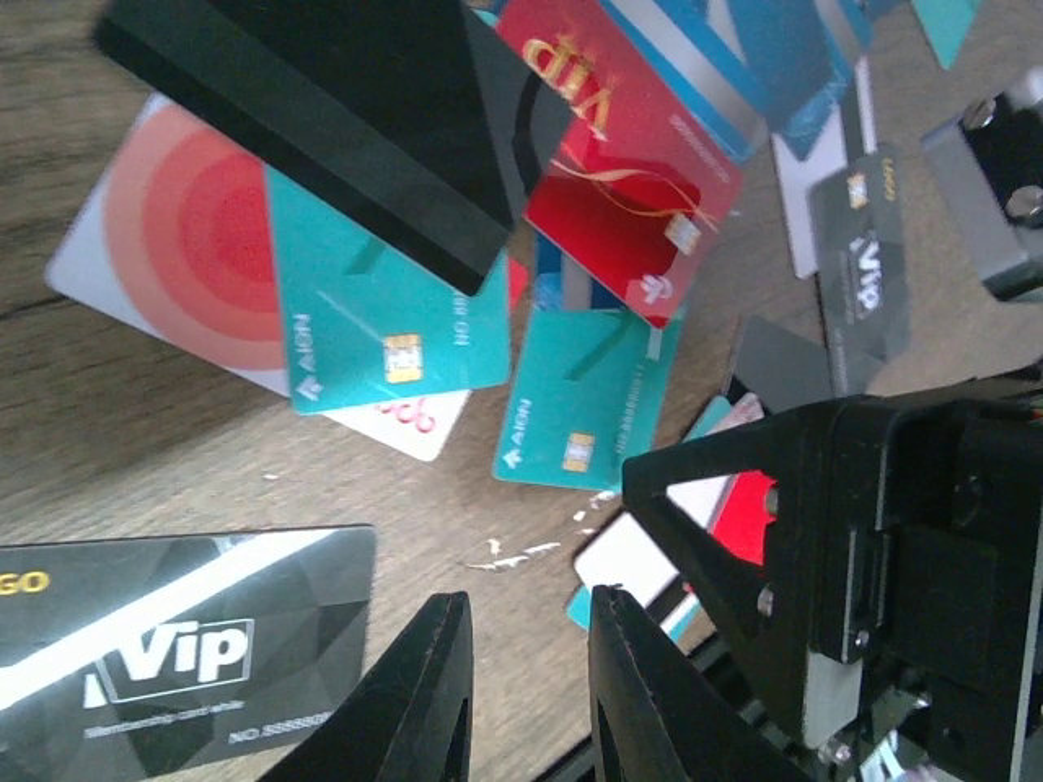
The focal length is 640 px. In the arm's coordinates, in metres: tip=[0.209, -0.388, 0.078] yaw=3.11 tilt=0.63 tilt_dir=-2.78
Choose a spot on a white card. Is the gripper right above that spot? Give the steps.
White card: pixel (154, 253)
Where the gripper would land: (370, 496)
Error right in the image ≈ -0.039 m
Error up in the image ≈ 0.056 m
Image right, in the arm's axes = (cos(yaw), sin(yaw)) = (cos(3.11), sin(3.11)) = (-1.000, 0.032)
Image up, in the arm's axes = (-sin(yaw), cos(yaw)) = (-0.032, -1.000)
Move = error right × image right + error up × image up = -0.039 × (-1.000, 0.032) + 0.056 × (-0.032, -1.000) = (0.037, -0.057) m
New position = tip + move = (0.209, -0.388) + (0.037, -0.057) = (0.246, -0.445) m
Length of the move = √(0.037² + (-0.057)²) = 0.068 m
Lined up (within 0.02 m)? 0.068 ≥ 0.02, so no
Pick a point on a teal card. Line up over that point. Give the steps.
Teal card: pixel (592, 375)
Where the gripper would land: (370, 496)
Error right in the image ≈ 0.065 m
Error up in the image ≈ 0.022 m
Image right, in the arm's axes = (cos(yaw), sin(yaw)) = (cos(3.11), sin(3.11)) = (-1.000, 0.032)
Image up, in the arm's axes = (-sin(yaw), cos(yaw)) = (-0.032, -1.000)
Move = error right × image right + error up × image up = 0.065 × (-1.000, 0.032) + 0.022 × (-0.032, -1.000) = (-0.066, -0.020) m
New position = tip + move = (0.209, -0.388) + (-0.066, -0.020) = (0.143, -0.408) m
Length of the move = √((-0.066)² + (-0.020)²) = 0.069 m
Lined up to begin with (within 0.02 m)? 0.069 ≥ 0.02, so no
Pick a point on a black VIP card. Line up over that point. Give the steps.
Black VIP card: pixel (864, 292)
Where the gripper would land: (370, 496)
Error right in the image ≈ 0.198 m
Error up in the image ≈ 0.040 m
Image right, in the arm's axes = (cos(yaw), sin(yaw)) = (cos(3.11), sin(3.11)) = (-1.000, 0.032)
Image up, in the arm's axes = (-sin(yaw), cos(yaw)) = (-0.032, -1.000)
Move = error right × image right + error up × image up = 0.198 × (-1.000, 0.032) + 0.040 × (-0.032, -1.000) = (-0.199, -0.034) m
New position = tip + move = (0.209, -0.388) + (-0.199, -0.034) = (0.010, -0.422) m
Length of the move = √((-0.199)² + (-0.034)²) = 0.202 m
Lined up to begin with (within 0.02 m)? 0.202 ≥ 0.02, so no
